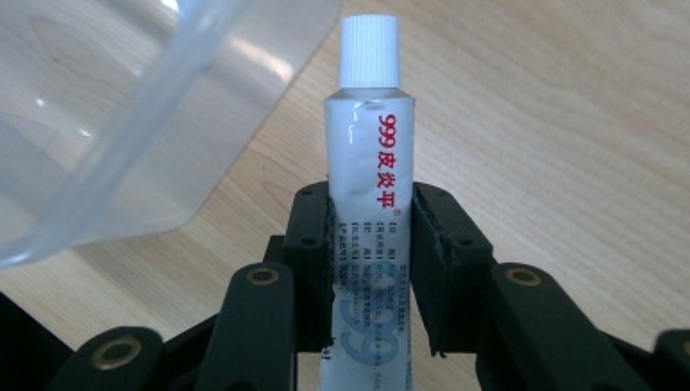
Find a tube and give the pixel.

365,190

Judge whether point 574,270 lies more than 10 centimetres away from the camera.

Yes

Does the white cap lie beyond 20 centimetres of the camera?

No

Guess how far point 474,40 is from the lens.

Approx. 20.5 centimetres

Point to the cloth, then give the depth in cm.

No cloth in this image

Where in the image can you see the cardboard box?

Cardboard box not visible

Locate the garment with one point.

Garment not found

